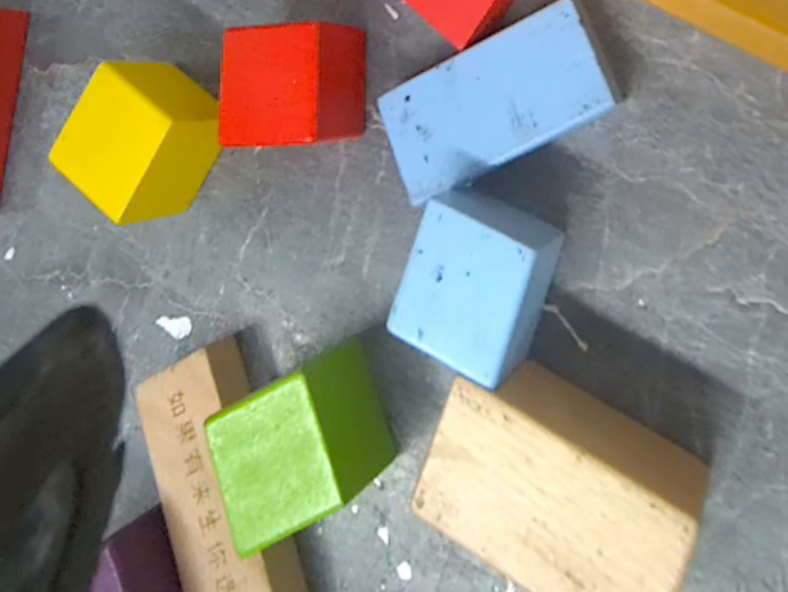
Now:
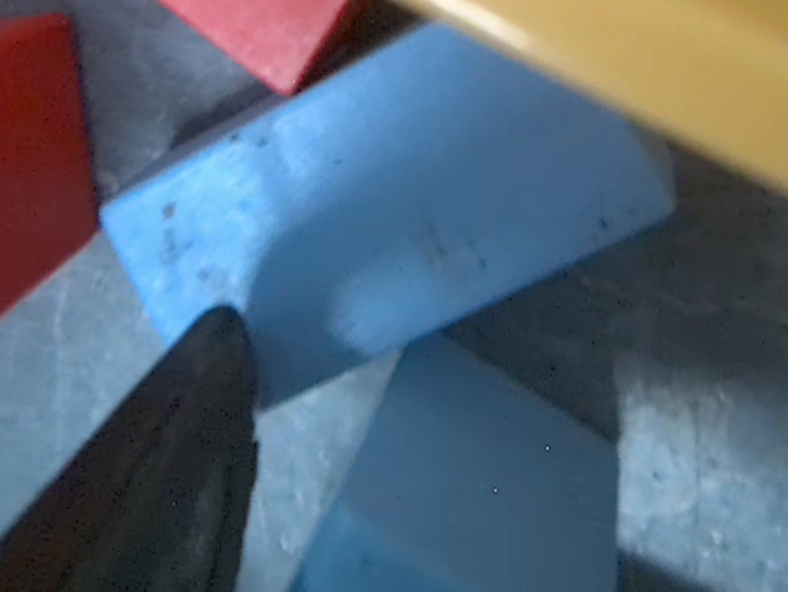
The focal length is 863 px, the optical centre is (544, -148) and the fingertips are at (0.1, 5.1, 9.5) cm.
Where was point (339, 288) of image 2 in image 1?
[472, 136]
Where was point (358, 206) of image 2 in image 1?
[485, 99]
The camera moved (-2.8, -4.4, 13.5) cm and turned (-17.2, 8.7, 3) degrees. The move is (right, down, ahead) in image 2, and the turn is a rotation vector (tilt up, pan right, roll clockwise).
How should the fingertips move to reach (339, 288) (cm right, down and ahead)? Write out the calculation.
Match in image 1: (472, 136)
Lens distortion: small
With the camera's turn undone = (472, 136) rotated by (17.2, -8.7, -3) degrees = (352, -123)
Disparity in y = -123 - 288 = -411 px
Pixels from centre = -123 - (-148) = 25 px
Depth = (focal length * move down - pixels from centre * move ahead) / disparity = (863 * (-4.4) - 25 * 13.5) / (-411) = (-3797.2 - 337.5) / (-411) = -4134.7 / (-411) = 10.1 cm
Right of the camera ≈ -2.4 cm
Down from the camera ≈ 4.8 cm
Offset = (right, down, depth) - fingertips = (-2.4, 4.8, 10.1) - (0.1, 5.1, 9.5) = (-2.5, -0.3, 0.6) cm
Would the fingertips close on that exact spot? maybe
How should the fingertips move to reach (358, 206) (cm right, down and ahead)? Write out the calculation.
Match in image 1: (485, 99)
Lens distortion: small
With the camera's turn undone = (485, 99) rotated by (17.2, -8.7, -3) degrees = (361, -158)
Disparity in y = -158 - 206 = -364 px
Pixels from centre = -158 - (-148) = -10 px
Depth = (focal length * move down - pixels from centre * move ahead) / disparity = (863 * (-4.4) - (-10) * 13.5) / (-364) = (-3797.2 - (-135)) / (-364) = -3662.2 / (-364) = 10.1 cm
Right of the camera ≈ -2.2 cm
Down from the camera ≈ 3.9 cm
Offset = (right, down, depth) - fingertips = (-2.2, 3.9, 10.1) - (0.1, 5.1, 9.5) = (-2.3, -1.2, 0.6) cm
Would the fingertips close on that exact spot? maybe
